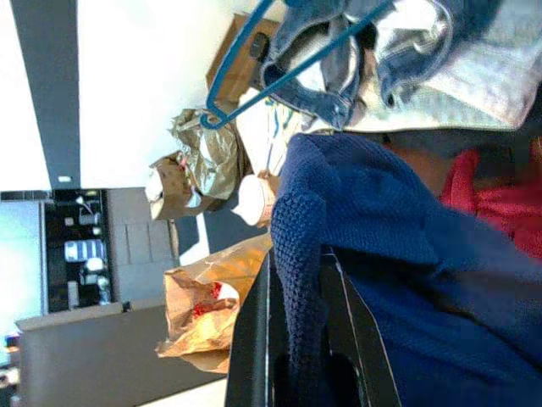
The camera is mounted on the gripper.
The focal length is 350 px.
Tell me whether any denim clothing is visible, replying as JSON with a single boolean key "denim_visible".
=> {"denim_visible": true}
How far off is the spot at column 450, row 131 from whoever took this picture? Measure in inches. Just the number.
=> 15.6
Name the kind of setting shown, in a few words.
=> A cluttered indoor room
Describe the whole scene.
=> A dark gripper reaches toward a navy knitted garment, with other clothes including denim and something red close by. A blue hanger crosses the top of the view. Behind them are paper and plastic bags, a white wall and shelves holding various items, and the whole view is tilted sideways.
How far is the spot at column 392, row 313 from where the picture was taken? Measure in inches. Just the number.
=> 4.3
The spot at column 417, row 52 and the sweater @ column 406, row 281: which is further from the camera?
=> spot at column 417, row 52
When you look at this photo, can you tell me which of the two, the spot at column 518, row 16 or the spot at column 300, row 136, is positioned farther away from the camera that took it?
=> spot at column 518, row 16
